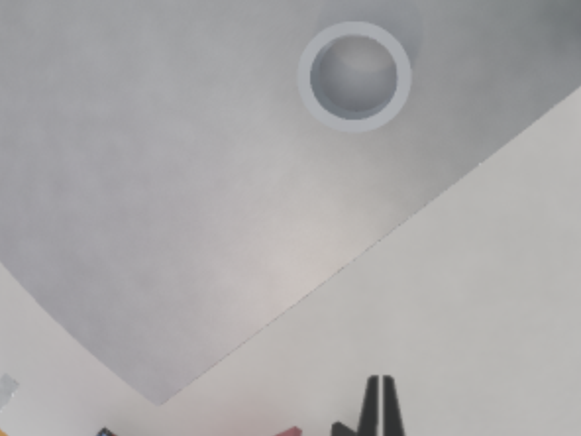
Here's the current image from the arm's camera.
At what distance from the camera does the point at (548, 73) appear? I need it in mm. About 320 mm.
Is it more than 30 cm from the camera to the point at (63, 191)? Yep
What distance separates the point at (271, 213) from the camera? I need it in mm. Approximately 451 mm.
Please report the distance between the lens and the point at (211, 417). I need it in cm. It's about 185.2 cm away.
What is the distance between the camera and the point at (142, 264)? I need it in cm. Around 52.6 cm.
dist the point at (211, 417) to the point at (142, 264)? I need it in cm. Around 164.3 cm, point to point.
